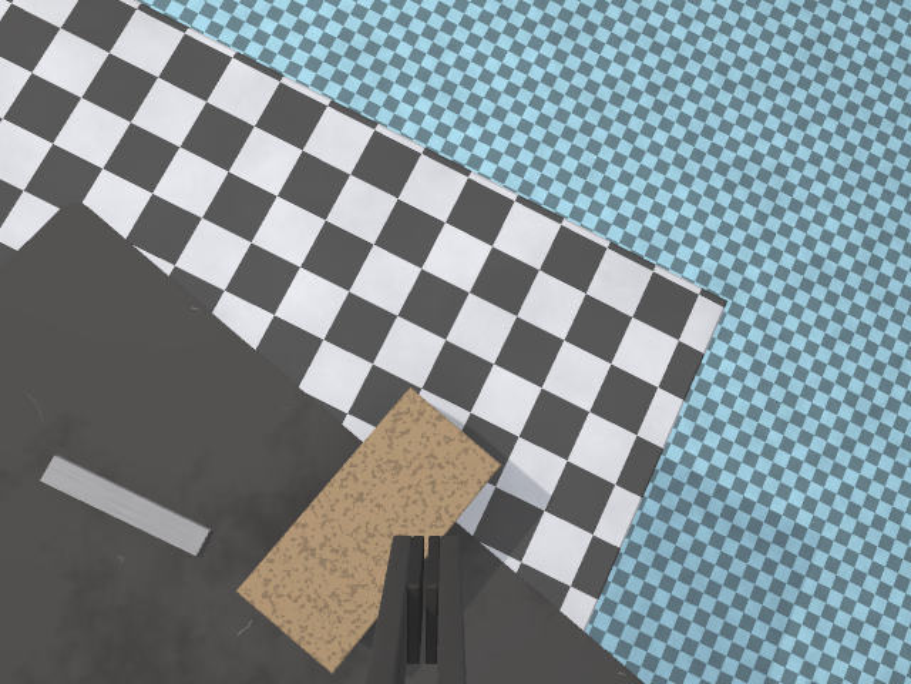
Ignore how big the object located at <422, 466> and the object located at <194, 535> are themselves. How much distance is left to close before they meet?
~1.3 inches
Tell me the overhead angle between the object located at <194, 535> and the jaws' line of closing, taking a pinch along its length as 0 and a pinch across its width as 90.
~26 deg
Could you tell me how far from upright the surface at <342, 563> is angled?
~90 deg
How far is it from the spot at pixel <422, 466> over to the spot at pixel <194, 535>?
~5.4 inches
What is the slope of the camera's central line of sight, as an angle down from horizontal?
~82 deg
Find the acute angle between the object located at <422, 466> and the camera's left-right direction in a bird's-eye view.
~50 deg
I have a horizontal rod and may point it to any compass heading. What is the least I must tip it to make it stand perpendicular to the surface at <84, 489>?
~90 deg
